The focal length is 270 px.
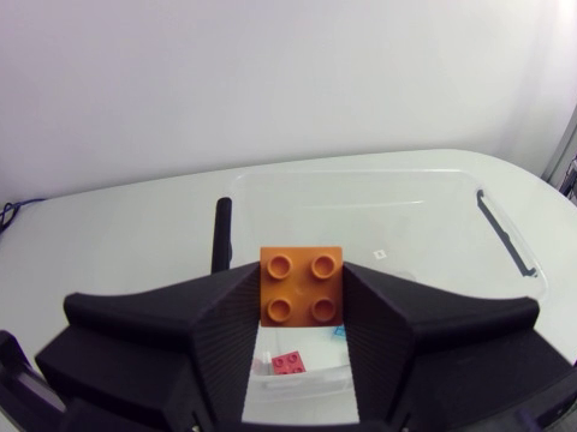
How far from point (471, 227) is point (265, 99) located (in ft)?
1.314

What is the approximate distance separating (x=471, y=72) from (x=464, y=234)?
0.513m

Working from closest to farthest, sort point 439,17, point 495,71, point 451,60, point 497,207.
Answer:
1. point 497,207
2. point 439,17
3. point 451,60
4. point 495,71

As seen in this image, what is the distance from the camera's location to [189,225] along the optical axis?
17.11 inches

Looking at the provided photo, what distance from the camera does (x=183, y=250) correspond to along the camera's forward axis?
0.397m

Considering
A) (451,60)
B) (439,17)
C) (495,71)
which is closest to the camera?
(439,17)

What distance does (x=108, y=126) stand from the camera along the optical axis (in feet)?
1.348

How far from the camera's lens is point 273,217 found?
276 millimetres

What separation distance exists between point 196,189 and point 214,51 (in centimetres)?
25.5

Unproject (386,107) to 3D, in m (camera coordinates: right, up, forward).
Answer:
(0.216, 0.239, 0.540)

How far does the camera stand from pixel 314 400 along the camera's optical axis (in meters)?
0.257

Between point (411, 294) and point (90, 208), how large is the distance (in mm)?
578

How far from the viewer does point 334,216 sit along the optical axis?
28.7 centimetres

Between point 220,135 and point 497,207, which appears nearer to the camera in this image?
point 497,207

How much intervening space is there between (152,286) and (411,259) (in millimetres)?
373

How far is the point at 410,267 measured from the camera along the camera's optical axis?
14.76 inches

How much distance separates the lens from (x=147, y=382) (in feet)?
0.111

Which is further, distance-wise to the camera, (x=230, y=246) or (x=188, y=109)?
(x=188, y=109)

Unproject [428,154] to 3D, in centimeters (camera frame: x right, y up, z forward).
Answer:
(36.4, 15.7, 63.0)

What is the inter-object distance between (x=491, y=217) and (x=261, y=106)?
1.372 feet

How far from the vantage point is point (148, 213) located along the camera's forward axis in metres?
0.448

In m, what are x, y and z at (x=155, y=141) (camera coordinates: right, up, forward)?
(-0.257, 0.139, 0.465)

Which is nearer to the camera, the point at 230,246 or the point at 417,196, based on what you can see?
the point at 230,246
